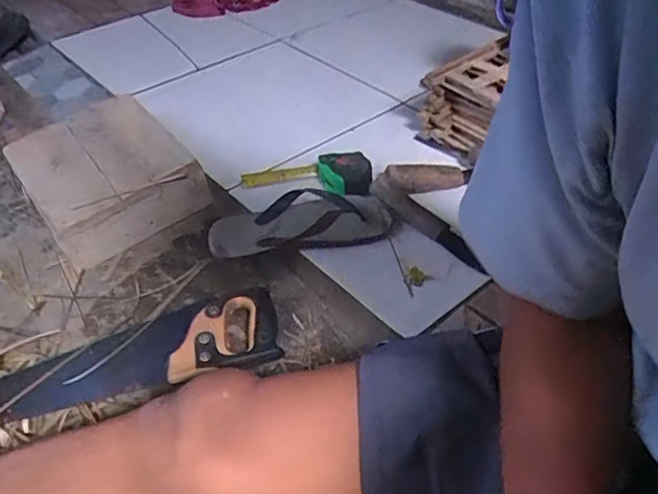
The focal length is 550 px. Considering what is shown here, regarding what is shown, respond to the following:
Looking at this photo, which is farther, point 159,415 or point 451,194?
point 451,194

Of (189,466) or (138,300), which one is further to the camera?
(138,300)

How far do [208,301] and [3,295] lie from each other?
308 millimetres

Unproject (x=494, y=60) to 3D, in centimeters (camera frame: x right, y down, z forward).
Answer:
(26.7, -30.2, 88.7)

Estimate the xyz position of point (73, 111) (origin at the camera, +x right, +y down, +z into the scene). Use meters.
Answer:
(-0.521, -0.276, 1.118)

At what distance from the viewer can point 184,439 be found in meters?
0.467

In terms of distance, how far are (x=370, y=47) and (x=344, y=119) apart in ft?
0.648

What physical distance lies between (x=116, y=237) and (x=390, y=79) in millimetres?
914

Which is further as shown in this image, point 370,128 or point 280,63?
point 280,63

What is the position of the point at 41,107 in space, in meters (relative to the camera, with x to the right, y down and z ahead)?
(-0.580, -0.280, 1.105)

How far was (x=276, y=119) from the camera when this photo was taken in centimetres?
121.2

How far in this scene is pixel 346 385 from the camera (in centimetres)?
47.9

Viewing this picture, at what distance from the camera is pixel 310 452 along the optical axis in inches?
18.05

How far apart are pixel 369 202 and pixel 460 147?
0.200 meters

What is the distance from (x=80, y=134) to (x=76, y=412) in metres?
0.516

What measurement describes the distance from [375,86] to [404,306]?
2.949ft

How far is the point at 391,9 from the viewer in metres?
1.398

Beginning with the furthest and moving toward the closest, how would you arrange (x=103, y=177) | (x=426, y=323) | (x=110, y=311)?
(x=103, y=177) > (x=110, y=311) > (x=426, y=323)

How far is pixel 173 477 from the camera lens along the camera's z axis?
0.464 m

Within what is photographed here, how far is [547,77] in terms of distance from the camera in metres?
0.243

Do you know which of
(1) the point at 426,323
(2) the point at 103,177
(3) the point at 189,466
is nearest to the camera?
(3) the point at 189,466

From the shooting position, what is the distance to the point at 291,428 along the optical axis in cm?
45.7

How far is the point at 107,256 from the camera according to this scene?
82.4 cm
